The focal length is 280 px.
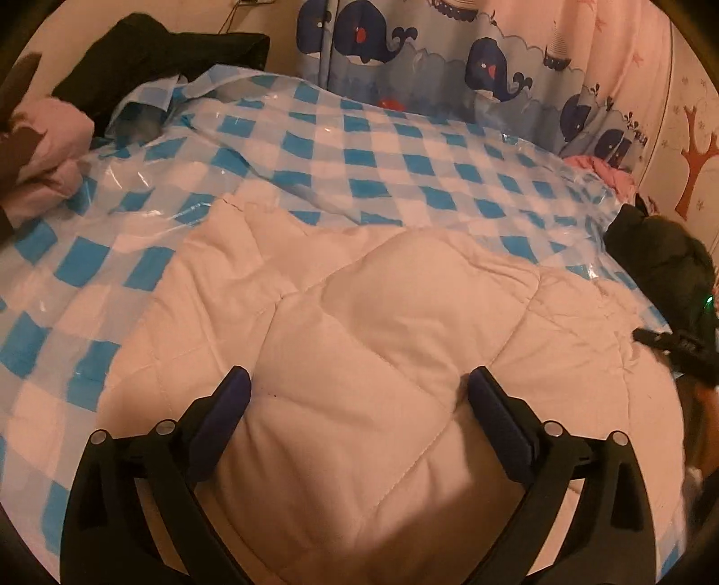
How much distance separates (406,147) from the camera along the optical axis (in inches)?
18.76

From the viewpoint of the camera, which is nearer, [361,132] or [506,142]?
[361,132]

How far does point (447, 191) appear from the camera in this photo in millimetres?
423

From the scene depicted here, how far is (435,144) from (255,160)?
14.45 inches

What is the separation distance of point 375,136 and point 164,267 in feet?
1.47

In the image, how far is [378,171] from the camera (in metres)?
0.42

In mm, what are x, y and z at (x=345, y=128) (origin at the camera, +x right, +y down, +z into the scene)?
(-22, -325, 473)

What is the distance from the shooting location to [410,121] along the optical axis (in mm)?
546

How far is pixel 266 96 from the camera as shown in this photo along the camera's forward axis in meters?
0.43

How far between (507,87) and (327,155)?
718 millimetres

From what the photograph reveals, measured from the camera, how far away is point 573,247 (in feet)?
1.24

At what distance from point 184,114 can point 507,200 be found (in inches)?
24.14

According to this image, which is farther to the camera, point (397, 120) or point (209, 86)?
point (397, 120)

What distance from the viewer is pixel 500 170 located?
516 mm

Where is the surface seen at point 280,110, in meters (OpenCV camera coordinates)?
(-0.148, -0.356, 0.436)

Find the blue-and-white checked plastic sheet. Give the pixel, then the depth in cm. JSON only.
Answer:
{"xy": [382, 157], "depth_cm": 45.1}

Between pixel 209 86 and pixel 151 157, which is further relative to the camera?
pixel 209 86

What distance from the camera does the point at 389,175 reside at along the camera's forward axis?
0.42 m
